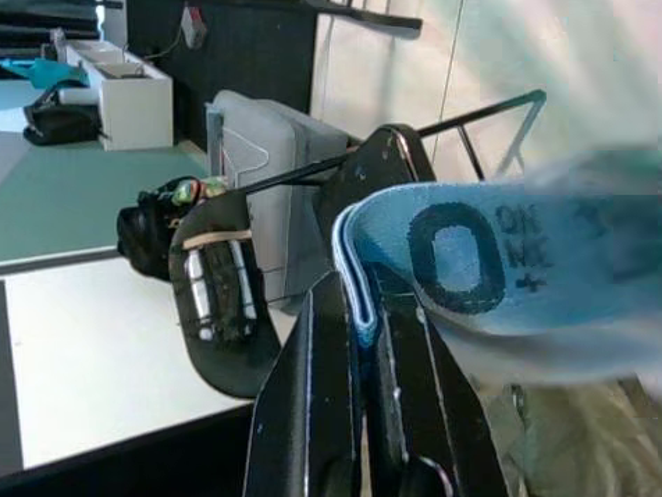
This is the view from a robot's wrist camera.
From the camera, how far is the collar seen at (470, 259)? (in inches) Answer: 5.0 in.
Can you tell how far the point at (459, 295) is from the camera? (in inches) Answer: 5.0 in.
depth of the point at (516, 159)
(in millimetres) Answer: 1220 mm.
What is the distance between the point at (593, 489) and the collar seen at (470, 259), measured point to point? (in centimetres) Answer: 96.8 cm.
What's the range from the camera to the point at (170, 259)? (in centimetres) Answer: 114.8 cm.
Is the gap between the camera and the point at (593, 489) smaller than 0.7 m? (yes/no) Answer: No.
